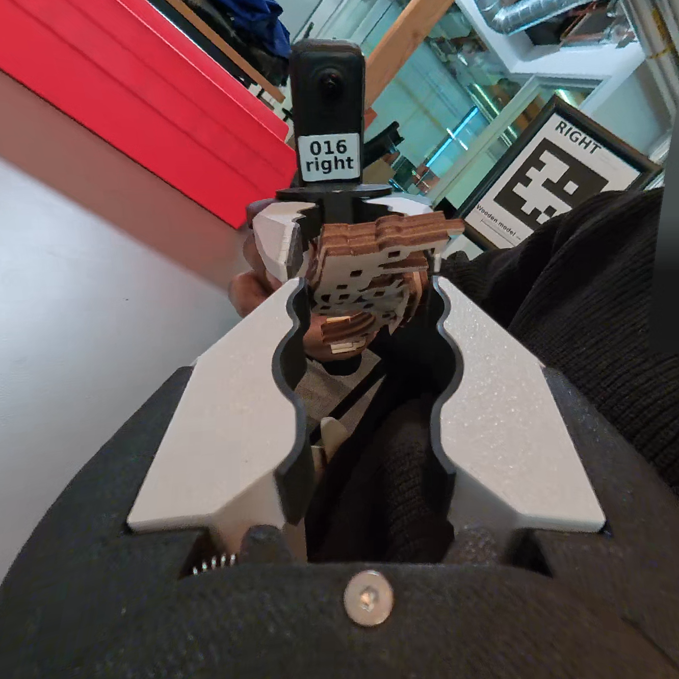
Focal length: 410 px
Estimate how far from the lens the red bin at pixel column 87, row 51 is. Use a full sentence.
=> The camera sees the red bin at pixel column 87, row 51 at a depth of 33.2 centimeters.
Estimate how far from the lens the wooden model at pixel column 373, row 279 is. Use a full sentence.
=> The camera sees the wooden model at pixel column 373, row 279 at a depth of 12.1 centimeters.
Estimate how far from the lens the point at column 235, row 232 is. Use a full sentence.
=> The camera sees the point at column 235, row 232 at a depth of 43.1 centimeters.
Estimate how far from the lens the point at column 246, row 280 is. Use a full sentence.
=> The camera sees the point at column 246, row 280 at a depth of 25.5 centimeters.
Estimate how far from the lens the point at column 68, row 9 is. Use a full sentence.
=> The camera sees the point at column 68, row 9 at a depth of 31.4 centimeters.
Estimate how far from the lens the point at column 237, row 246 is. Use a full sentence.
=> The camera sees the point at column 237, row 246 at a depth of 40.7 centimeters.
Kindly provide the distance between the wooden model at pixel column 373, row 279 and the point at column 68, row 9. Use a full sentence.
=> From the wooden model at pixel column 373, row 279 to the point at column 68, row 9 it is 36.7 centimeters.
